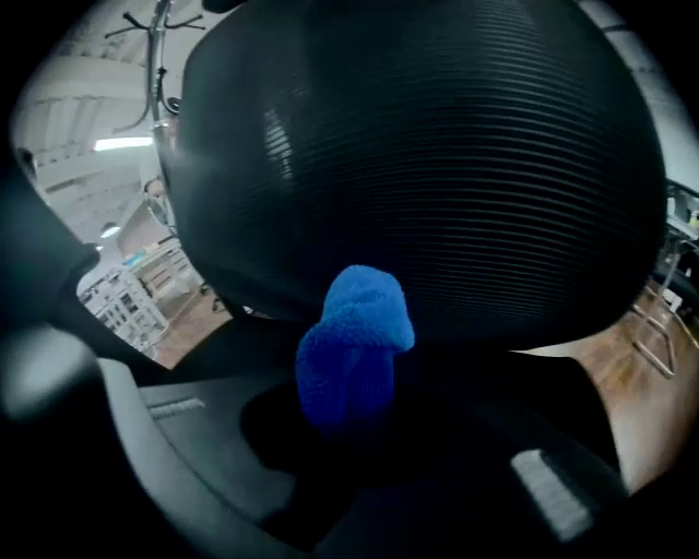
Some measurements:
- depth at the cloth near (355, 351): 6.6cm
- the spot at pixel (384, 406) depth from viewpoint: 6.7cm
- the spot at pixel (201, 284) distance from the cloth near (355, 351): 256.1cm
